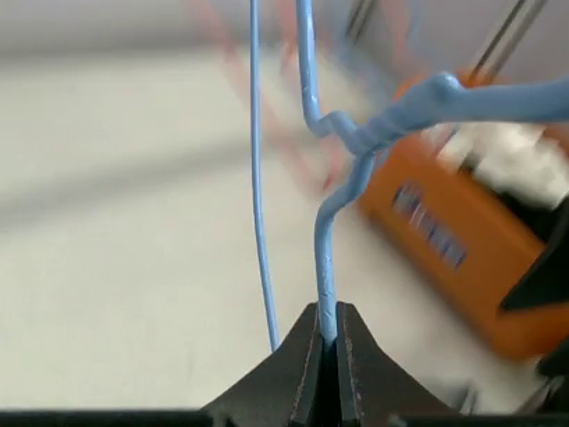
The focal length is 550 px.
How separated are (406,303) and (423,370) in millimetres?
93

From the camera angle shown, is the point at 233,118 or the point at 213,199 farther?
the point at 233,118

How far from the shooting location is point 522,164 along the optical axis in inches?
26.57

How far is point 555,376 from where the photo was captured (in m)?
0.378

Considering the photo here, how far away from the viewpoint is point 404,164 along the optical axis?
66.6cm

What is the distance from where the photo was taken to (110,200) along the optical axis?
637 mm

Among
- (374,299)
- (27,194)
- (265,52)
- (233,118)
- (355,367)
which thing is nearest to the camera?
(355,367)

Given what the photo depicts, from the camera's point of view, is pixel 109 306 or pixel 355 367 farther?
pixel 109 306

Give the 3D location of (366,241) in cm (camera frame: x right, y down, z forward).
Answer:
(11.1, 3.8, 72.7)

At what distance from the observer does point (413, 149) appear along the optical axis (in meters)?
0.646

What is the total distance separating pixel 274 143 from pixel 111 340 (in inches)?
15.24

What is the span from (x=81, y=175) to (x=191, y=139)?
0.159 meters

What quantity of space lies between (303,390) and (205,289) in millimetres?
519

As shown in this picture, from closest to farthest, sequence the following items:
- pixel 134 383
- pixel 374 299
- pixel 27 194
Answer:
pixel 134 383 → pixel 27 194 → pixel 374 299

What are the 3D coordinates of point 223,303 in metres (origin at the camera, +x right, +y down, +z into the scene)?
(-0.065, 0.097, 0.589)

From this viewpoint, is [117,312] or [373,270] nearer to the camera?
[117,312]

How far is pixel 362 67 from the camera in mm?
1016

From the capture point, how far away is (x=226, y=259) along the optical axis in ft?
2.073

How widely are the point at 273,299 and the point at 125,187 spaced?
8.65 inches

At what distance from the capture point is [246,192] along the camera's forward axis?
28.24 inches

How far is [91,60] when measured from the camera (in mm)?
801

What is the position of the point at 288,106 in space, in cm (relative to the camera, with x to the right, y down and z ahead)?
(0.8, -16.9, 88.5)

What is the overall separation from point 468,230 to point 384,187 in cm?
13.0
